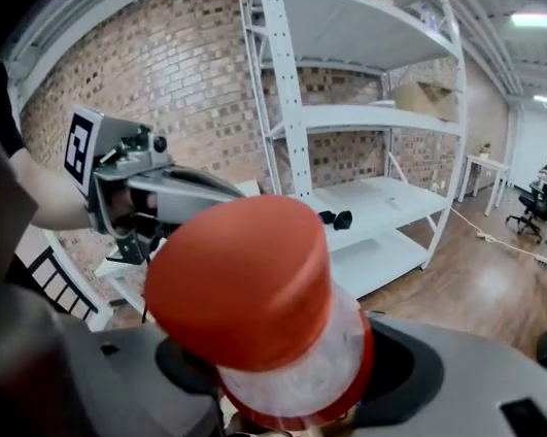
Please tell me whether the spot at (162, 219) or the spot at (206, 131) is farther from the camera.
the spot at (206, 131)
Distance of the spot at (206, 131) relative to the spot at (368, 112)?
about 86.6 cm
The spot at (389, 103) is how far from the camera?
about 45.6 cm
Find the real distance, not the image one, between the spot at (202, 133) and the spot at (329, 123).
about 80.6 cm
Does the spot at (202, 133) appear closer to the camera than the spot at (329, 123) in this picture?
no
